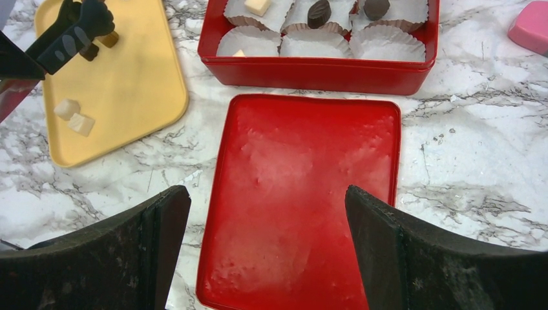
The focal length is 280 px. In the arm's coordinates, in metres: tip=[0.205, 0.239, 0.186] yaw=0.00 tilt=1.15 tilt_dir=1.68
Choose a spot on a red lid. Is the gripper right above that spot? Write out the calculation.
Red lid: at (307, 145)
Spot straight below the gripper: (308, 212)
Gap right in the picture ≈ 0.001 m
Gap up in the picture ≈ 0.076 m
Picture right, in the arm's axes = (cos(yaw), sin(yaw)) = (cos(0.00), sin(0.00)) = (1.000, 0.000)
Picture up, in the arm's axes = (-sin(yaw), cos(yaw)) = (0.000, 1.000)
Move = gap right · picture right + gap up · picture up = 0.001 · (1.000, 0.000) + 0.076 · (0.000, 1.000) = (0.001, 0.076) m
Target = tip + move = (0.205, 0.239) + (0.001, 0.076) = (0.206, 0.315) m
Length of the move = √(0.001² + 0.076²) = 0.076 m
Lined up (within 0.02 m)? 0.076 ≥ 0.02, so no
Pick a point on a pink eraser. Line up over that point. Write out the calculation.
Pink eraser: at (528, 31)
Spot straight below the gripper: (308, 212)
Gap right in the picture ≈ 0.233 m
Gap up in the picture ≈ 0.175 m
Picture right, in the arm's axes = (cos(yaw), sin(yaw)) = (cos(0.00), sin(0.00)) = (1.000, 0.000)
Picture up, in the arm's axes = (-sin(yaw), cos(yaw)) = (0.000, 1.000)
Move = gap right · picture right + gap up · picture up = 0.233 · (1.000, 0.000) + 0.175 · (0.000, 1.000) = (0.233, 0.175) m
Target = tip + move = (0.205, 0.239) + (0.233, 0.175) = (0.438, 0.414) m
Length of the move = √(0.233² + 0.175²) = 0.291 m
Lined up before moving (within 0.02 m)? 0.291 ≥ 0.02, so no
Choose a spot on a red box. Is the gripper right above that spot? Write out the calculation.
Red box: at (357, 75)
Spot straight below the gripper: (308, 212)
Gap right in the picture ≈ 0.061 m
Gap up in the picture ≈ 0.136 m
Picture right, in the arm's axes = (cos(yaw), sin(yaw)) = (cos(0.00), sin(0.00)) = (1.000, 0.000)
Picture up, in the arm's axes = (-sin(yaw), cos(yaw)) = (0.000, 1.000)
Move = gap right · picture right + gap up · picture up = 0.061 · (1.000, 0.000) + 0.136 · (0.000, 1.000) = (0.061, 0.136) m
Target = tip + move = (0.205, 0.239) + (0.061, 0.136) = (0.266, 0.375) m
Length of the move = √(0.061² + 0.136²) = 0.149 m
Lined up (within 0.02 m)? 0.149 ≥ 0.02, so no
